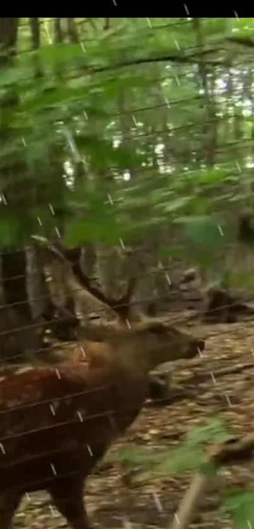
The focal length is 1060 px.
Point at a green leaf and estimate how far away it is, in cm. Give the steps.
Location: (202, 231)
Edges: (178, 218), (222, 243)
Size in the image = √((222 - 178)² + (243 - 218)²) = 51 px
Physical size ≈ 10.0 cm
Depth = focal length × physical size / size in the image = 1060 × 10.0 / 51 = 207.8 cm
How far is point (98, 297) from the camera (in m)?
2.420
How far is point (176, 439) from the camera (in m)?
2.252
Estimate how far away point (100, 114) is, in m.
2.215
